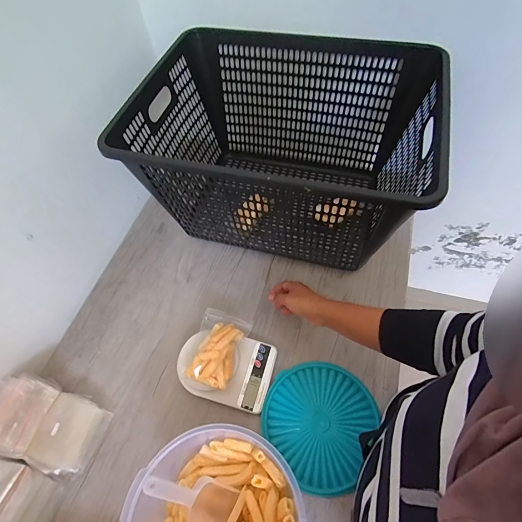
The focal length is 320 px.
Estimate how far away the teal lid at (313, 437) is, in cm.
58.1
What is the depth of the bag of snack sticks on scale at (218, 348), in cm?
61.1
